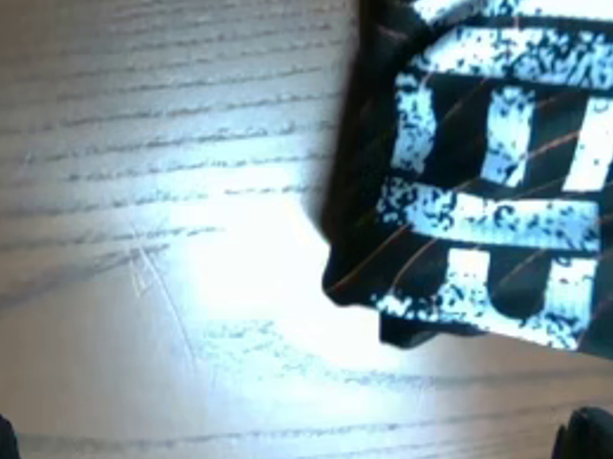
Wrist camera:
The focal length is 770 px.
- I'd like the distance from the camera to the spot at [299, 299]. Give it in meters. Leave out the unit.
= 0.228
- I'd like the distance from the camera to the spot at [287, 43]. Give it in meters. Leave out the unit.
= 0.188
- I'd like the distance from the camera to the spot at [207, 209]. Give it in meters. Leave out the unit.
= 0.208
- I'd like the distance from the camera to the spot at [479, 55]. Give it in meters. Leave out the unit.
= 0.161
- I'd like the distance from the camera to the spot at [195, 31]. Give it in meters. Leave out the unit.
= 0.183
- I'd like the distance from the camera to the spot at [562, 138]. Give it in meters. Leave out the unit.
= 0.164
